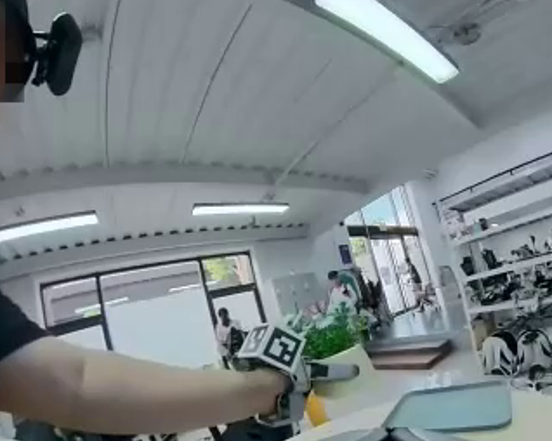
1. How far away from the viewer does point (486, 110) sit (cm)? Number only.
249
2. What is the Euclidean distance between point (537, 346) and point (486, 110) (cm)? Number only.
276
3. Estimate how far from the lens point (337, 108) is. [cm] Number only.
255
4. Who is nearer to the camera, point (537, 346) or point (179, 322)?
point (537, 346)
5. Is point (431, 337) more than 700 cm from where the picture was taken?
No.
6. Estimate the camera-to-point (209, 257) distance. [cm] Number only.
488
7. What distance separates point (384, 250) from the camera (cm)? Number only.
489
